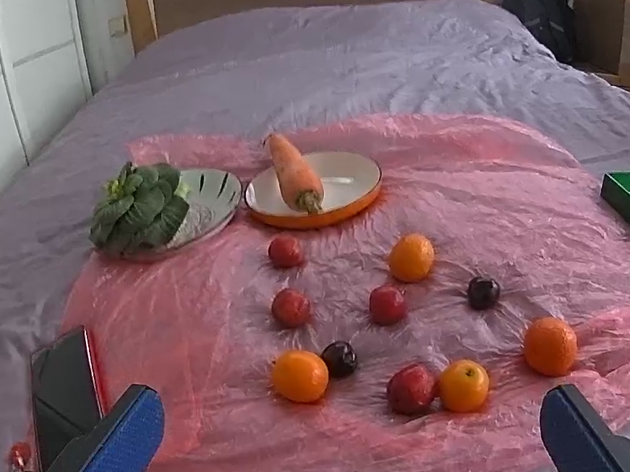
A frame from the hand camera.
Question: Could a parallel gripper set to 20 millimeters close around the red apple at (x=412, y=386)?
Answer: no

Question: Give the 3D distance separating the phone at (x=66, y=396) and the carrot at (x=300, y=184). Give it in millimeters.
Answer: 327

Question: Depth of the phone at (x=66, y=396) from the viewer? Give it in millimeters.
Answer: 309

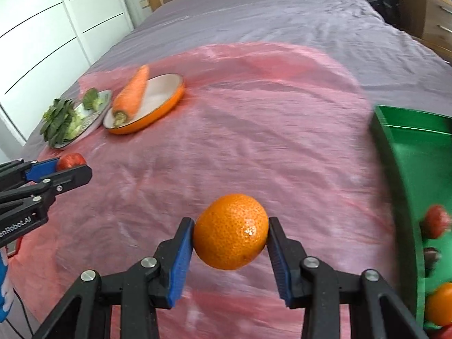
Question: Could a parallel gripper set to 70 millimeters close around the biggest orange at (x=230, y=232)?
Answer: yes

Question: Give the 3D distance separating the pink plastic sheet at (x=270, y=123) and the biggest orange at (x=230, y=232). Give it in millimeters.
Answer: 176

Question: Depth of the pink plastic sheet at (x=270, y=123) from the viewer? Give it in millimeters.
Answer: 245

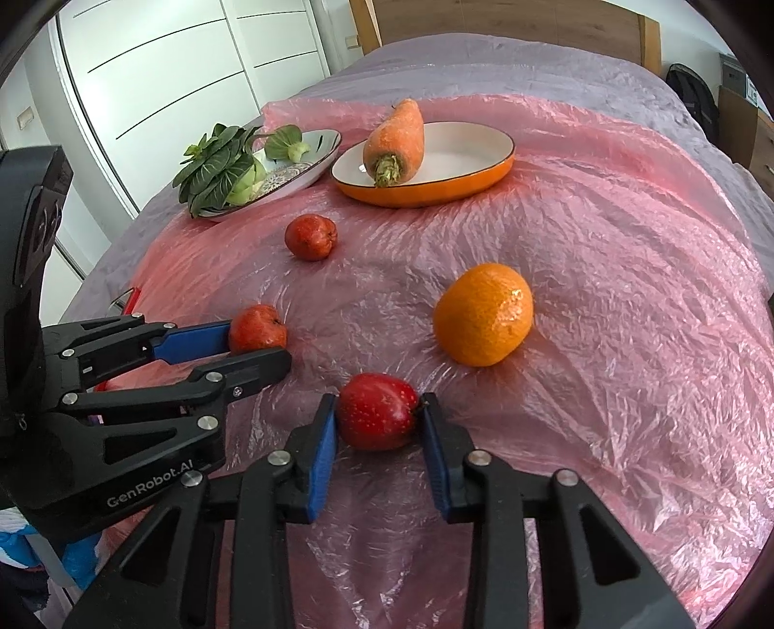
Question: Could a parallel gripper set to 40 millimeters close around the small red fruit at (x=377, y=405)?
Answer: yes

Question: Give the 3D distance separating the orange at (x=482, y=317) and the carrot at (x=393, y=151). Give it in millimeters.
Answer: 159

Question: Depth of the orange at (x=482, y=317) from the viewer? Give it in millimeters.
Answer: 104

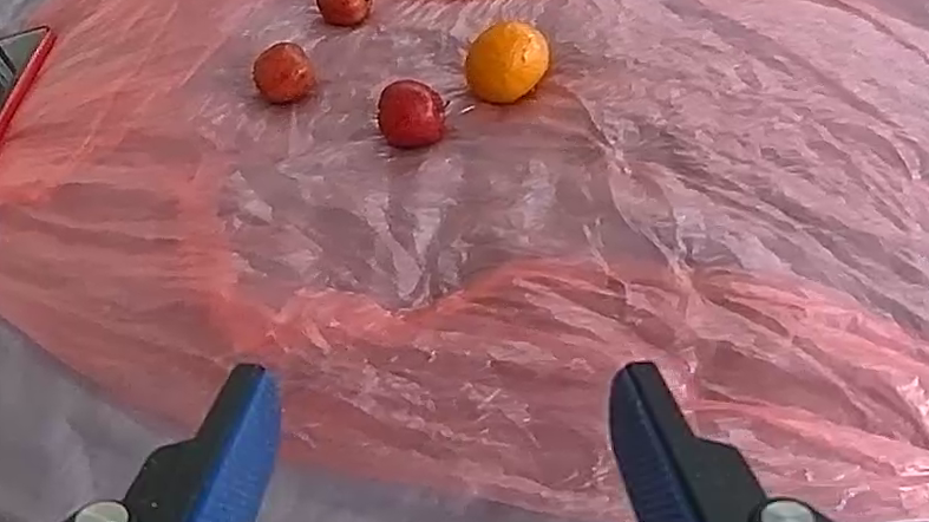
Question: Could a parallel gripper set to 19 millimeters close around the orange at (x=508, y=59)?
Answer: no

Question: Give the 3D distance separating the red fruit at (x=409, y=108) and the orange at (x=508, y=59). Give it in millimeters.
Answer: 58

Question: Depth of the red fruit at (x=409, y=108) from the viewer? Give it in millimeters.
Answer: 343

